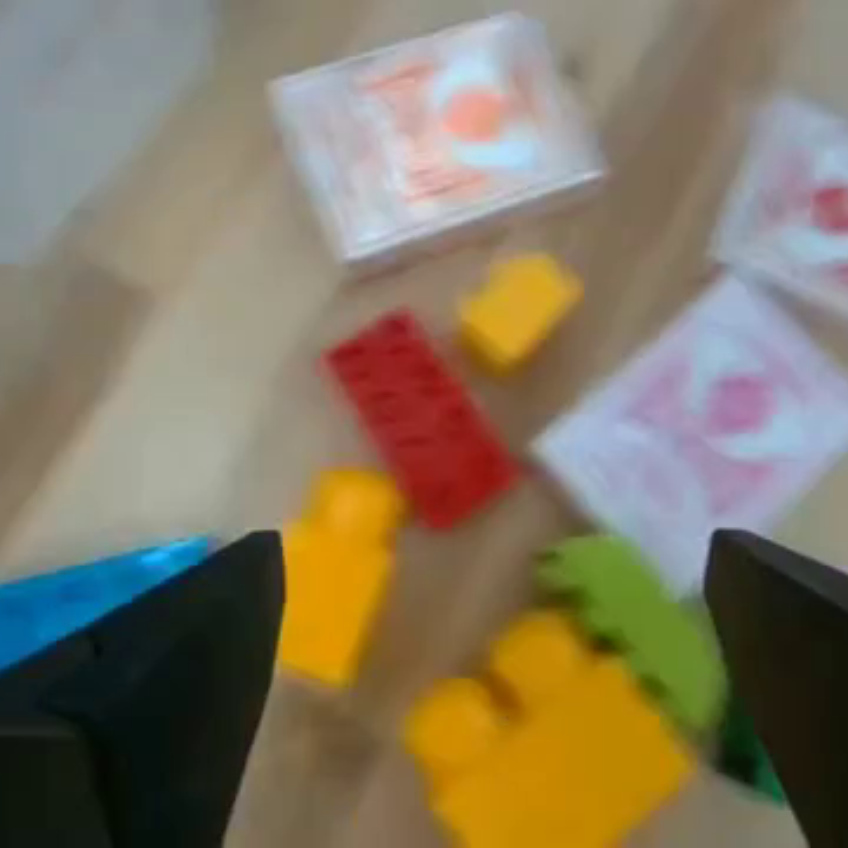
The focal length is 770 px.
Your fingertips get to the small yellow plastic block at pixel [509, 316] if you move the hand 1.0 centimetres right, 1.0 centimetres up and 12.5 centimetres forward.
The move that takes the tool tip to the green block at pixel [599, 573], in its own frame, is 3.5 centimetres right, 5.6 centimetres down and 9.2 centimetres forward.
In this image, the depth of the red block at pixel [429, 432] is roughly 22.8 centimetres.
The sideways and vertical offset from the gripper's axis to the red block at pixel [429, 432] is 1.3 centimetres left and 2.3 centimetres down.
